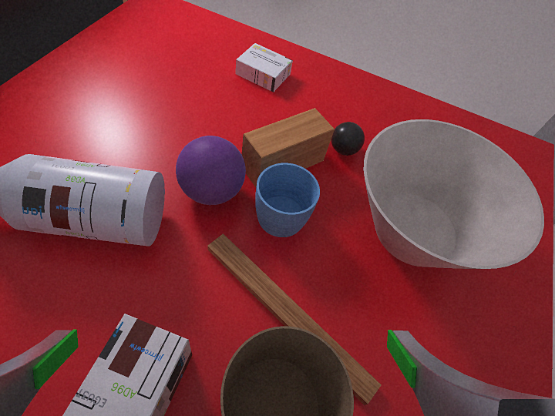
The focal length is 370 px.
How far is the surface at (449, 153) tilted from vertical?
About 25°

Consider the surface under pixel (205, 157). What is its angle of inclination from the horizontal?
About 20°

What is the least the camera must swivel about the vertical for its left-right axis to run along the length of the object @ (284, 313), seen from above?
About 43°

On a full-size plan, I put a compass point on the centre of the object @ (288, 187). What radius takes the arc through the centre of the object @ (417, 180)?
About 5.8 inches

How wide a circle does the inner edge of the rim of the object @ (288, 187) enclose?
About 2.2 inches

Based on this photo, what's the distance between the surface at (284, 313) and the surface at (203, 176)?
About 5.7 inches

